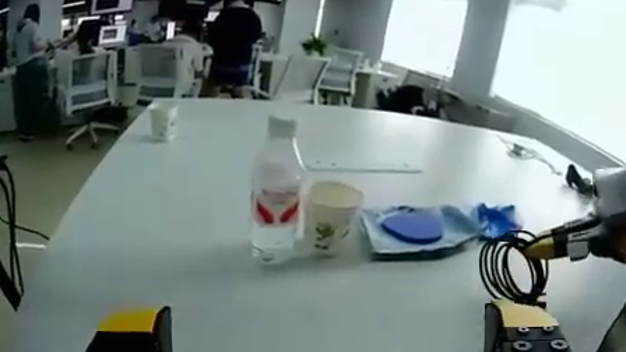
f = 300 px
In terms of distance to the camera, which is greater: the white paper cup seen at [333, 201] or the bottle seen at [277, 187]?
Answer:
The white paper cup.
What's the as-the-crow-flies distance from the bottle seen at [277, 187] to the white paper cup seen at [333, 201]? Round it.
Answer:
8 centimeters.
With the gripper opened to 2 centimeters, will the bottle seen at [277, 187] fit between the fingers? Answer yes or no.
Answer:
No.
